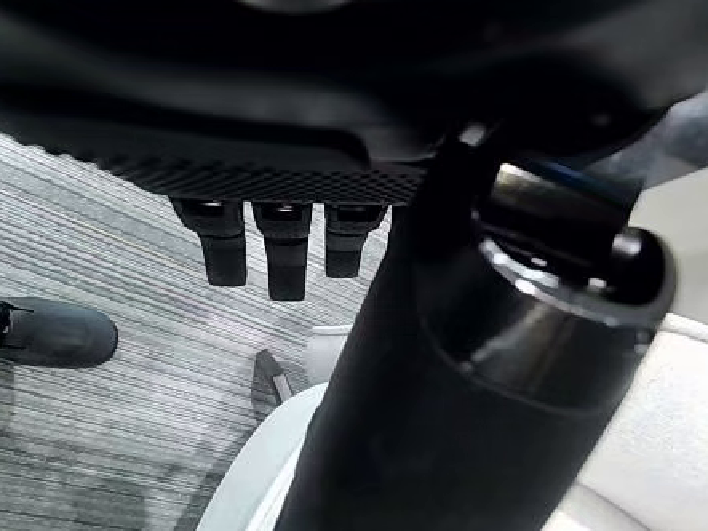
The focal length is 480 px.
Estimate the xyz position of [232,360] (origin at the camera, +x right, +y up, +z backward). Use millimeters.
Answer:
(-159, -125, -621)

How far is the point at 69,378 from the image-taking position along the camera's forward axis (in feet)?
1.730

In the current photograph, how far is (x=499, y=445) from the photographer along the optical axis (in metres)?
0.072

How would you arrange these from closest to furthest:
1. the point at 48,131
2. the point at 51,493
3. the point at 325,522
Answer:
the point at 48,131
the point at 325,522
the point at 51,493

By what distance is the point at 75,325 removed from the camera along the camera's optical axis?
1.685ft

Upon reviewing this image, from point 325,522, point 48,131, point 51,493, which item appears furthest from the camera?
point 51,493

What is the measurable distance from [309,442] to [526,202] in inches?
2.35

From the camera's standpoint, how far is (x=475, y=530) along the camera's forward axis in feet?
0.254

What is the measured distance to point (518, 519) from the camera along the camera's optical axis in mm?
78

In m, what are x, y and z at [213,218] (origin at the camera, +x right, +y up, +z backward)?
(-0.033, 0.011, -0.113)

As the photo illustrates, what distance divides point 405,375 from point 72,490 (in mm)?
595

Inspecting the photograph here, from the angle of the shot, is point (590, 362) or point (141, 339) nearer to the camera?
point (590, 362)

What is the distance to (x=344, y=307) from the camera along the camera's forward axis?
70.9 cm

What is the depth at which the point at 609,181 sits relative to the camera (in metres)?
0.069

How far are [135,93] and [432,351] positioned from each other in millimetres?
52

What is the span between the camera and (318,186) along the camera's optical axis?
0.274 feet

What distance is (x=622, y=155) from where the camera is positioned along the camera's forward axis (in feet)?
0.225

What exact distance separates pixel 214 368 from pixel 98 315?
0.152m

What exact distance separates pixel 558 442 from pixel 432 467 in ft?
0.063

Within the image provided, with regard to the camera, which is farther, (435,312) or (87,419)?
(87,419)

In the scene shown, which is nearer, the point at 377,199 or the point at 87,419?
the point at 377,199

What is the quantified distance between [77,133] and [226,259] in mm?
85

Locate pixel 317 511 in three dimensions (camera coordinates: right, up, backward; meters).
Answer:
(-0.007, -0.045, -0.086)
